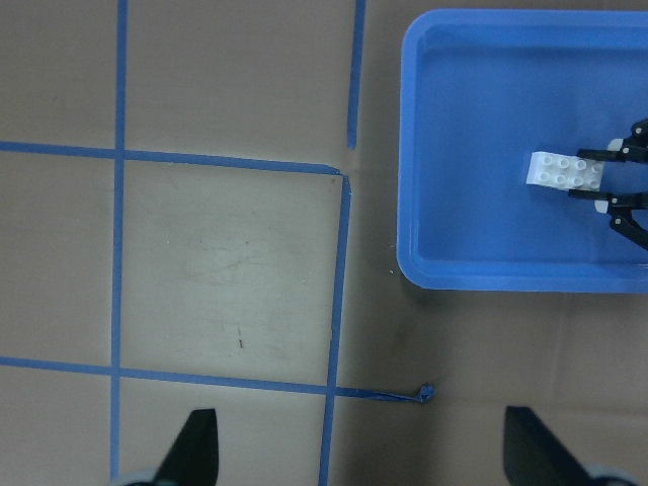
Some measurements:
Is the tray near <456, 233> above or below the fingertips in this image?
above
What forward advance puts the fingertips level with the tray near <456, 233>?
0.335 m
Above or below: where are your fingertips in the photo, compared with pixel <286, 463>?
above
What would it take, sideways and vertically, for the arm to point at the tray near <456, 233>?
0.120 m right / 0.032 m up
